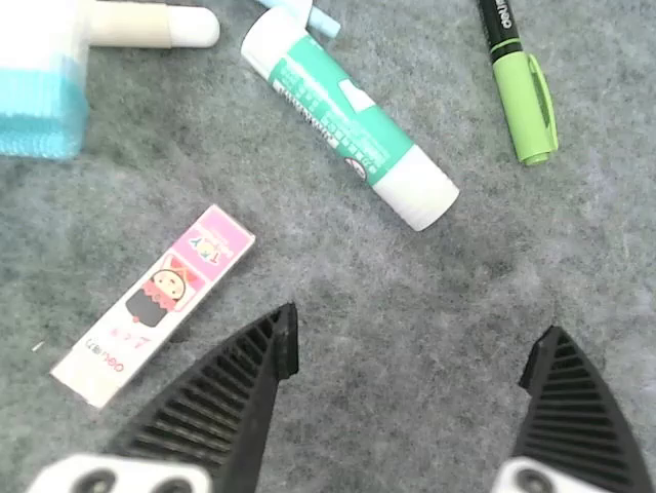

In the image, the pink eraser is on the left.
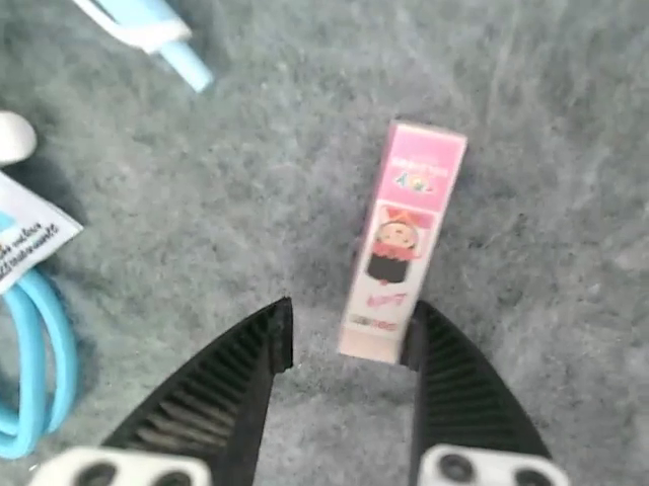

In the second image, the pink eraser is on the right.
